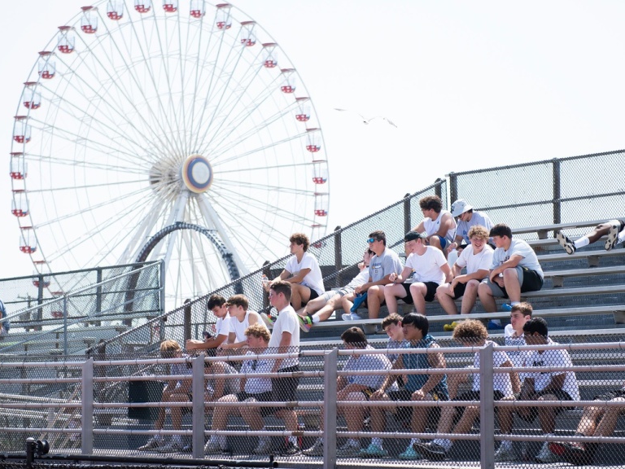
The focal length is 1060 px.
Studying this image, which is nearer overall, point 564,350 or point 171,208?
point 564,350

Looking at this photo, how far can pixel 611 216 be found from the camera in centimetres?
1255

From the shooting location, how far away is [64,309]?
44.1ft

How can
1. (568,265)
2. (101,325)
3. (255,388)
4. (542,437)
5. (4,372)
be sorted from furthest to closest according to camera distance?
1. (101,325)
2. (568,265)
3. (4,372)
4. (255,388)
5. (542,437)

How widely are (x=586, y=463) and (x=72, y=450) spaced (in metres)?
4.15

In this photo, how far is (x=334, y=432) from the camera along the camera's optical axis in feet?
22.3

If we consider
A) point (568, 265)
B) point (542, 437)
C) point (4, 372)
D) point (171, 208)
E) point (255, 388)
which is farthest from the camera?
point (171, 208)

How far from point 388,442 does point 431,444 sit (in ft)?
1.23

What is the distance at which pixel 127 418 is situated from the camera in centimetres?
797

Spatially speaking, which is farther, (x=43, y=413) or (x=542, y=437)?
(x=43, y=413)

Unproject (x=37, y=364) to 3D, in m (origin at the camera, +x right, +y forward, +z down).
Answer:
(-2.14, 8.28, 1.01)

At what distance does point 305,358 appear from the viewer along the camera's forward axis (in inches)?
290

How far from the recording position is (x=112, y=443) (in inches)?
313

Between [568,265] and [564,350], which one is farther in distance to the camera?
[568,265]

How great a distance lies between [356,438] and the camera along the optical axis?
6842 millimetres

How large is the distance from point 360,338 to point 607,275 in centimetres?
449

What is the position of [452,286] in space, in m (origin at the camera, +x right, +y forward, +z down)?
(1.37, 10.25, 0.50)

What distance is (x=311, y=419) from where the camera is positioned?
7.08 m

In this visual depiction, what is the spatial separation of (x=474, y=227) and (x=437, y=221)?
1.47m

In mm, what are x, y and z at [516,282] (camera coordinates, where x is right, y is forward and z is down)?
(1900, 9800, 451)

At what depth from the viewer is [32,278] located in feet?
51.2

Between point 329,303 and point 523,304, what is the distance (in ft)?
12.7

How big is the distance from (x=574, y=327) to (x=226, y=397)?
413 cm
